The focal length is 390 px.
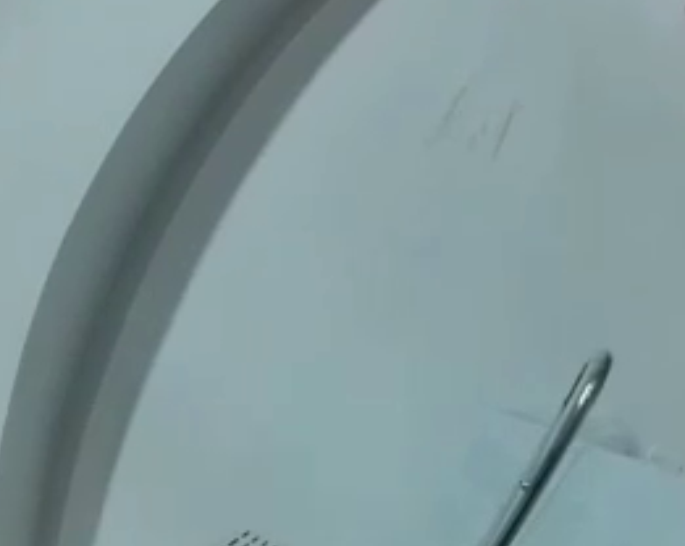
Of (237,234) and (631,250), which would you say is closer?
(631,250)

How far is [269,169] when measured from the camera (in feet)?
2.538

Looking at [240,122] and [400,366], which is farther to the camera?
[240,122]

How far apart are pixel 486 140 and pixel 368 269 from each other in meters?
0.308

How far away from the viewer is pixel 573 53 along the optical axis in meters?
0.690

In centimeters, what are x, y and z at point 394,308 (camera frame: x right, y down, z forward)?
(8.5, 5.7, 66.0)

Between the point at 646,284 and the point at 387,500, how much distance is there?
57.8cm

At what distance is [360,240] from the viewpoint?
27.65 inches

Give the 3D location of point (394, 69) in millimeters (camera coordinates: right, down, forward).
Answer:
(85, -389, 762)

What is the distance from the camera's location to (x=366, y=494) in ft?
1.955

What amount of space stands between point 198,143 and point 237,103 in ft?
0.386

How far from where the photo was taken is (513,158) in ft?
2.192

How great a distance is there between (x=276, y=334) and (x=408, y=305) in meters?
0.233

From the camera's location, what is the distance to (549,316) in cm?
58.3

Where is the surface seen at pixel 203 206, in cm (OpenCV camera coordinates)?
(-26.3, -13.2, 79.3)

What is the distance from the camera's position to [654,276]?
0.546 m

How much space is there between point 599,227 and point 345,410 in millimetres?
535

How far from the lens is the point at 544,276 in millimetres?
602

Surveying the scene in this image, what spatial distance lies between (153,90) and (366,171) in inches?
15.36

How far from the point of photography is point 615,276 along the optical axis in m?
0.567
